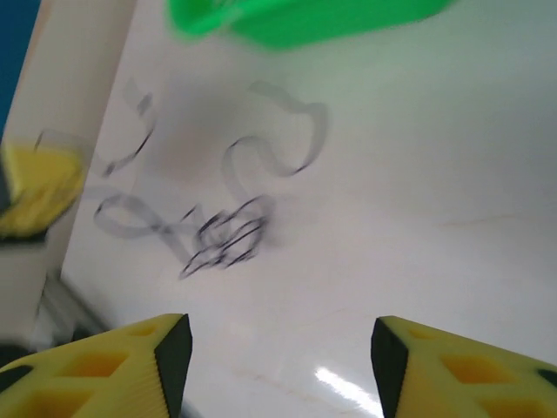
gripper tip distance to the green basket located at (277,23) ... 239 mm.
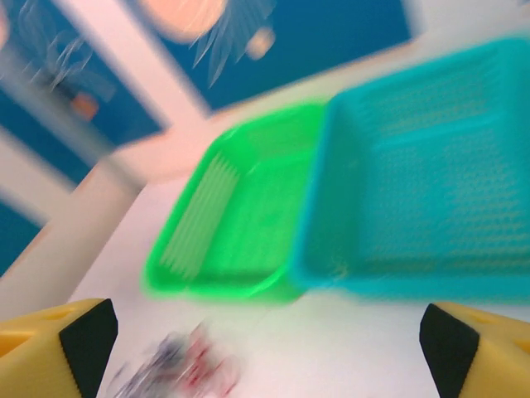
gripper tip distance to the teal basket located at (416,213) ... 376 mm.
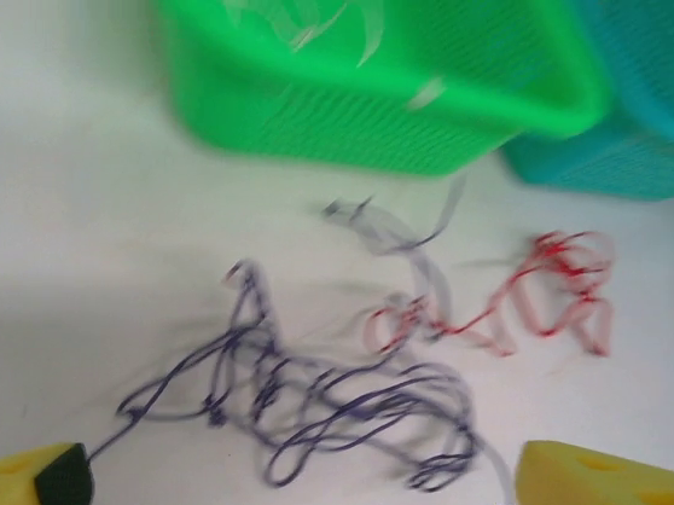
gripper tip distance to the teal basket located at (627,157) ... 343 mm.
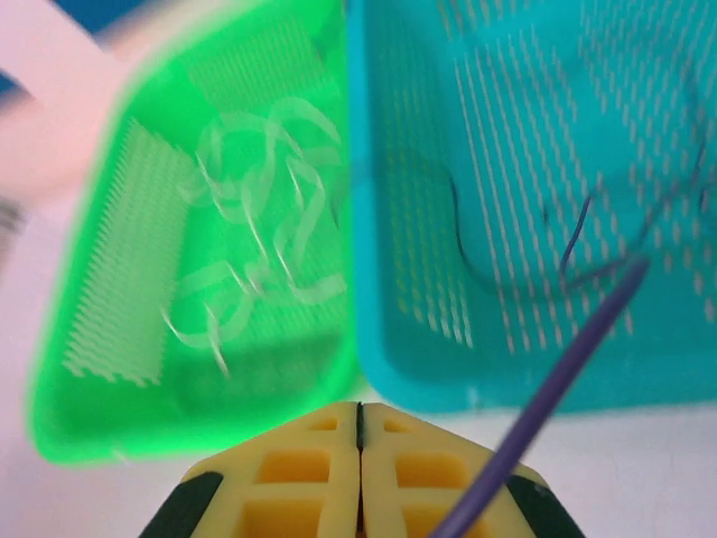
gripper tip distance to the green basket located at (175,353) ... 323 mm.
